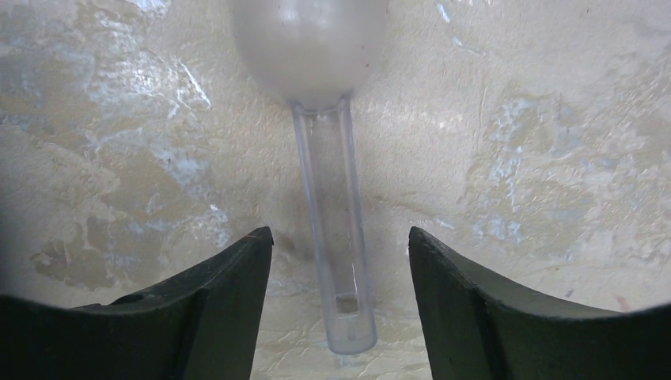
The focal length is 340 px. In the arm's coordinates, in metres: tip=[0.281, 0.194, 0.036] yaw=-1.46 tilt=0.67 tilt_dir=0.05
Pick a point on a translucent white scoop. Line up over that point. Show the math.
Translucent white scoop: at (308, 41)
Spot straight below the gripper: (335, 238)
Gap right in the picture ≈ -0.012 m
Gap up in the picture ≈ 0.092 m
Picture right, in the arm's axes = (cos(yaw), sin(yaw)) = (cos(-1.46), sin(-1.46)) = (0.111, -0.994)
Picture up, in the arm's axes = (-sin(yaw), cos(yaw)) = (0.994, 0.111)
Move = gap right × picture right + gap up × picture up = -0.012 × (0.111, -0.994) + 0.092 × (0.994, 0.111) = (0.090, 0.022) m
Goal = tip + move = (0.281, 0.194) + (0.090, 0.022) = (0.371, 0.216) m
Distance to move = √(0.090² + 0.022²) = 0.093 m
Already lined up (within 0.02 m)? 0.093 ≥ 0.02, so no
